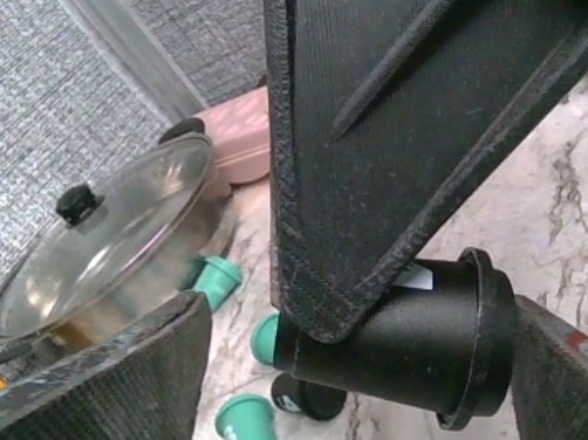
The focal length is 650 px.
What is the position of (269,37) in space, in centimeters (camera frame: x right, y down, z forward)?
(-0.4, -3.0, 10.7)

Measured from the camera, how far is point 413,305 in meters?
0.122

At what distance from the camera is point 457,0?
0.348 ft

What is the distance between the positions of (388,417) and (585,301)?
12.6 cm

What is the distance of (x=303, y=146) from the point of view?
11.0 cm

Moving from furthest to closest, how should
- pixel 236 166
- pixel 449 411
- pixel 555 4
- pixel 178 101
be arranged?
pixel 178 101
pixel 236 166
pixel 449 411
pixel 555 4

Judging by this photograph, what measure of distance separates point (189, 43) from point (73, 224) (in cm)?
31.7

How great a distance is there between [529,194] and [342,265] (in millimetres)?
355

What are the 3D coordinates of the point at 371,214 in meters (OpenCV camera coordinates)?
(0.013, -0.001, 0.110)

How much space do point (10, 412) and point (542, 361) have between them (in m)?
0.084

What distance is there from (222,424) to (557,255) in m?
0.225

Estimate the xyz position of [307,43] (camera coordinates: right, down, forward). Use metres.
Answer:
(0.002, -0.029, 0.109)

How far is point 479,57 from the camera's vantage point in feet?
0.351

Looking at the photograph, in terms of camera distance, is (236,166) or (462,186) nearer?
(462,186)

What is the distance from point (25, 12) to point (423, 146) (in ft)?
2.580

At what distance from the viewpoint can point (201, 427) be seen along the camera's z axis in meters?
0.456

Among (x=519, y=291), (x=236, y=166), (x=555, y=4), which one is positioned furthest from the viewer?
(x=236, y=166)

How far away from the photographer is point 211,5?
0.794 metres

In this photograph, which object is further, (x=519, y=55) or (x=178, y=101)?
(x=178, y=101)

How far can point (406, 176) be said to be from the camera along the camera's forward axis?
0.357ft

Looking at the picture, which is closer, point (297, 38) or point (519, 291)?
point (297, 38)

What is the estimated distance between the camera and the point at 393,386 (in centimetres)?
12.5

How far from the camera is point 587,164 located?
1.365 feet
